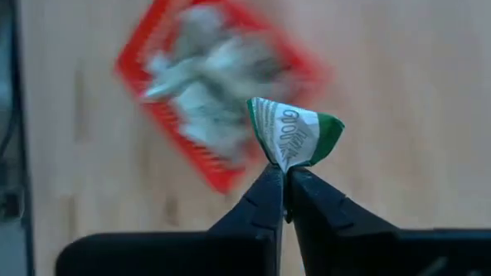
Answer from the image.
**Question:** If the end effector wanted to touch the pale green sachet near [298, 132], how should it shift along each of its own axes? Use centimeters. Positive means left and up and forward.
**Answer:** [-0.3, 1.7, 0.3]

